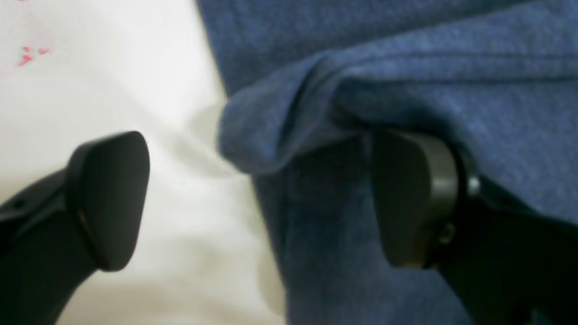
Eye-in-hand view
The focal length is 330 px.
front-most of the point at (247, 282), the point at (517, 55): the point at (517, 55)
deeper of the point at (490, 6) and the point at (127, 5): the point at (127, 5)
depth reading for the point at (219, 225): 17.6 cm
the point at (203, 41) ↔ the point at (525, 66) distance: 13.6 cm
the point at (203, 41) range from camera: 16.3 cm
the point at (525, 66) depth from viewpoint: 11.9 cm
straight-line distance the point at (127, 5) to the point at (517, 55): 17.8 cm
